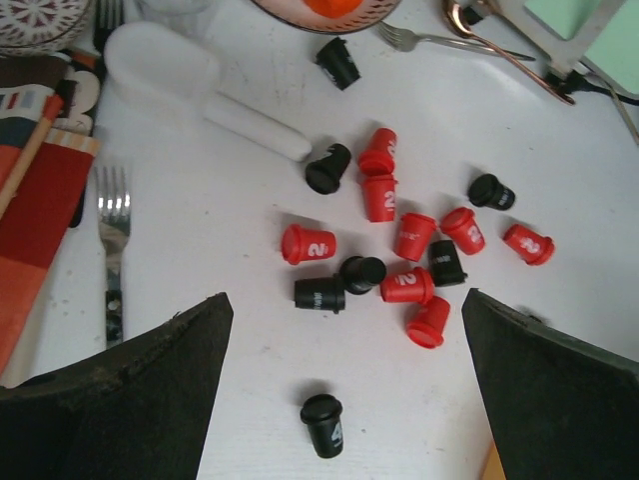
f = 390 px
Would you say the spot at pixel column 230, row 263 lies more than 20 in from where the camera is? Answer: no
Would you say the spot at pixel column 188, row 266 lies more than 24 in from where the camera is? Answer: no
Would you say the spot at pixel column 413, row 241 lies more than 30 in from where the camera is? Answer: no
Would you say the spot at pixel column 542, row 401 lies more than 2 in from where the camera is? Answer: yes
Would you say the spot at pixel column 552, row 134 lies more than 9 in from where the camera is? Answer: yes
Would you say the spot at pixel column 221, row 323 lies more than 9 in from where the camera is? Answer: no
